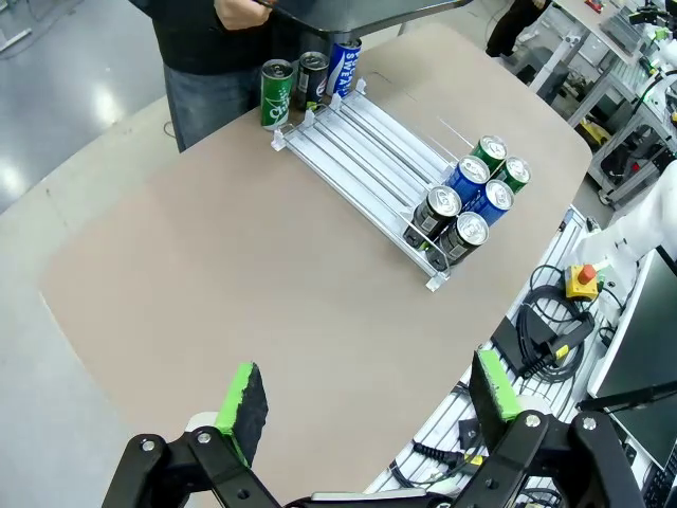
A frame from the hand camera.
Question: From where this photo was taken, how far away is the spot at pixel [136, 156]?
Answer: approx. 157.7 centimetres

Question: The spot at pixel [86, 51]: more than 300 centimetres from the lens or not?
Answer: nope

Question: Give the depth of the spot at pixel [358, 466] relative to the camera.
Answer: approx. 48.5 centimetres

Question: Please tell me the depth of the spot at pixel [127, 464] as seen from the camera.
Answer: approx. 8.4 centimetres

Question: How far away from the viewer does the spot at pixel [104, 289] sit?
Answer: approx. 50.6 centimetres

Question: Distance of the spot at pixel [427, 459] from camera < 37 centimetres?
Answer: nope

